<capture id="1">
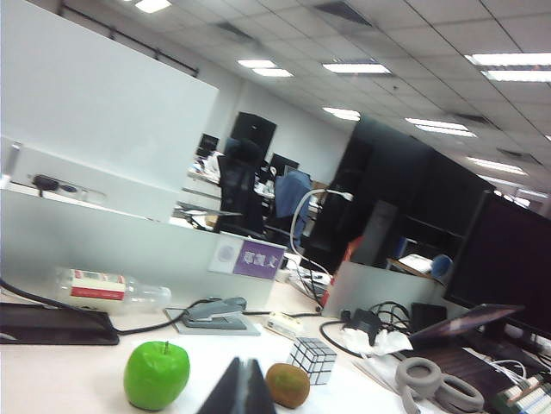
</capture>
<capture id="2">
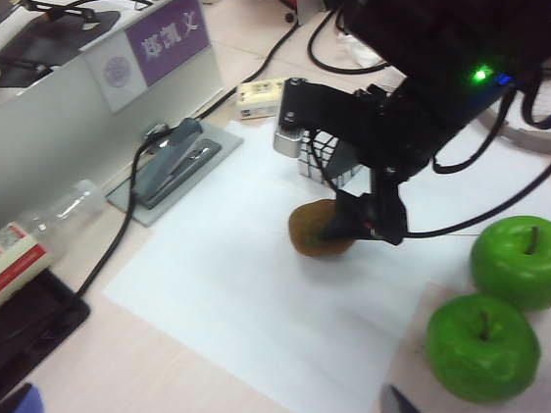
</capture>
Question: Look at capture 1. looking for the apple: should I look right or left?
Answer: Left

